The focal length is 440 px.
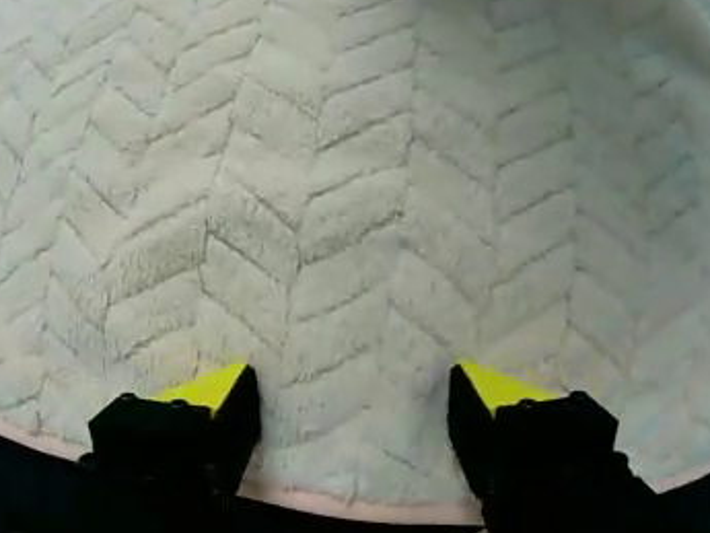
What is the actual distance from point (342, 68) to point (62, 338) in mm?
116

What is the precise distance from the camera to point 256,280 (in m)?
0.111

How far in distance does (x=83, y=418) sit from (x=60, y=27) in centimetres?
14.0

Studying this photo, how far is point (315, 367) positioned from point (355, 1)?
0.372 feet

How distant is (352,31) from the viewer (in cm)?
12.2

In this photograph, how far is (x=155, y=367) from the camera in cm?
10.6

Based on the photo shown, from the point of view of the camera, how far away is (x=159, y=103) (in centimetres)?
11.7

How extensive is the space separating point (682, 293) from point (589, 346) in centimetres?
4.2

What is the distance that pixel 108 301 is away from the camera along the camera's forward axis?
0.356 ft

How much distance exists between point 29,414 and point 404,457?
11.1 cm

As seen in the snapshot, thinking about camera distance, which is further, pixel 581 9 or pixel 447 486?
pixel 581 9

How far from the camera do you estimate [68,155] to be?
11.4cm

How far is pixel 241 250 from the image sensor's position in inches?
4.39

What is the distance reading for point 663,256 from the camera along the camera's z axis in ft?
0.380

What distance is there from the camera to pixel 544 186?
0.117m

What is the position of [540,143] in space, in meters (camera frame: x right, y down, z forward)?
(0.056, -0.036, 0.119)

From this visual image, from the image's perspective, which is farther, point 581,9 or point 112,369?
point 581,9

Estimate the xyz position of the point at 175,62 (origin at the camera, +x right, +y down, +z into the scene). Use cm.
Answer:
(-5.7, -6.3, 11.8)

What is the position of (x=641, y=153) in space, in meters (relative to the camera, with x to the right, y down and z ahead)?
(0.097, -0.034, 0.120)

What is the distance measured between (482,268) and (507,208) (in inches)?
0.73
